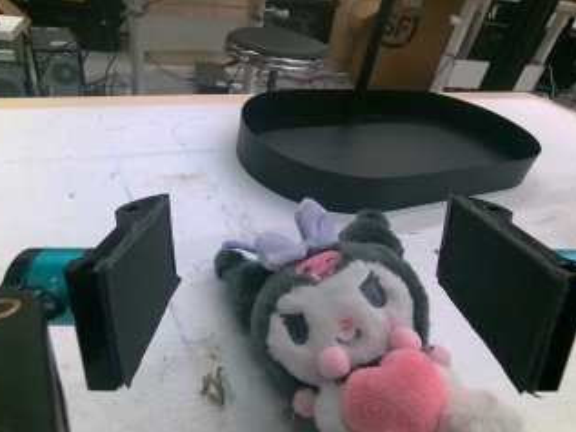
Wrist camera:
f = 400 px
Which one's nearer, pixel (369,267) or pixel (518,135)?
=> pixel (369,267)
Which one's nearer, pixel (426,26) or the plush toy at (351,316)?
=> plush toy at (351,316)
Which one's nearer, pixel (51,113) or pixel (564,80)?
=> pixel (51,113)
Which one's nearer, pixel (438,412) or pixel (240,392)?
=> pixel (438,412)
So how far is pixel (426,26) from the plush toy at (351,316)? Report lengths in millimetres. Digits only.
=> 2609
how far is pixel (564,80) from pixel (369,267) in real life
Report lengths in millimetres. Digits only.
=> 4362
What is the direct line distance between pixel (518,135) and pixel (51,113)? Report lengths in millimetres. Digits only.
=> 432
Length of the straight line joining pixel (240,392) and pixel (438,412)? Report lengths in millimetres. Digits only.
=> 82
